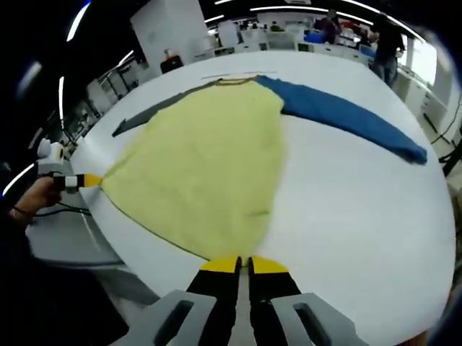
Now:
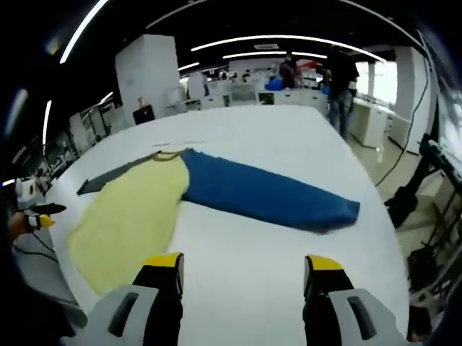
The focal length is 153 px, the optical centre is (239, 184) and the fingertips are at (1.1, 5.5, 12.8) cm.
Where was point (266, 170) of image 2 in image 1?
[351, 102]
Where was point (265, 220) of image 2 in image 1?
[367, 139]
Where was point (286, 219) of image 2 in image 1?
[382, 142]
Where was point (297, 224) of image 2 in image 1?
[390, 148]
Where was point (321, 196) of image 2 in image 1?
[400, 133]
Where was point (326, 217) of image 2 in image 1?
[408, 148]
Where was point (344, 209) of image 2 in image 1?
[418, 148]
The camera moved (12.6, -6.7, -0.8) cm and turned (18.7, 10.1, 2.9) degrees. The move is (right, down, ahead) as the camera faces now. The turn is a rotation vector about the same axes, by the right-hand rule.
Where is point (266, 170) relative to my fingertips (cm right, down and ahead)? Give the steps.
Match in image 1: (351, 102)
Lens distortion: too large to triangulate
Depth by eye ≈ 31.1 cm
Right of the camera ≈ 5.3 cm
Down from the camera ≈ -3.0 cm
Offset = (right, down, depth) − fingertips = (5.3, -3.0, 31.1) − (1.1, 5.5, 12.8) = (4.2, -8.5, 18.3) cm
Between the fingers? no
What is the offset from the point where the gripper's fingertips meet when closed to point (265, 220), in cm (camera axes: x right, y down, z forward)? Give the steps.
Match in image 1: (367, 139)
Lens distortion: too large to triangulate
Depth by eye ≈ 21.5 cm
Right of the camera = (x − centre x) × depth / focal length = (265 − 239) × 21.5 / 153 = 3.7 cm
Down from the camera = (y − centre y) × depth / focal length = (220 − 184) × 21.5 / 153 = 5.1 cm
Offset = (right, down, depth) − fingertips = (3.7, 5.1, 21.5) − (1.1, 5.5, 12.8) = (2.6, -0.4, 8.7) cm
Between the fingers? no
